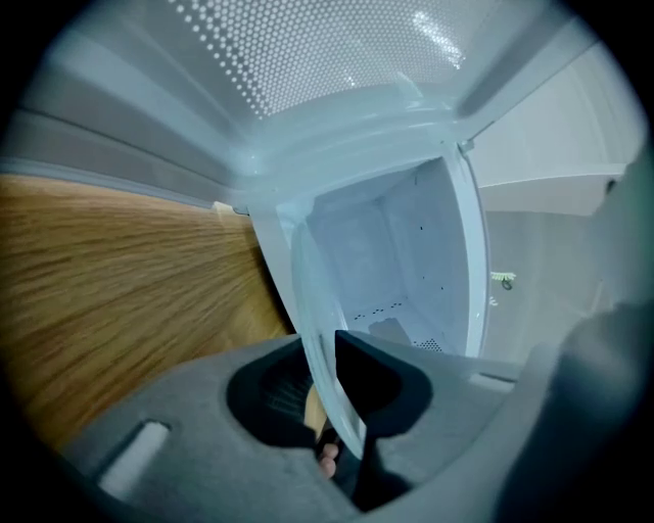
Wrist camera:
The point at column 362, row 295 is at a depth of 0.414 m.
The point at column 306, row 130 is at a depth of 0.068 m.
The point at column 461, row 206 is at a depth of 0.123 m.
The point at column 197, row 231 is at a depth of 0.094 m.
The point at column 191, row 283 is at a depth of 0.079 m.
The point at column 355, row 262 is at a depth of 0.404 m.
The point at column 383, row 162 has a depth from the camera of 0.120 m.
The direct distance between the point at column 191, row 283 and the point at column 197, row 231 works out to 0.040 m.
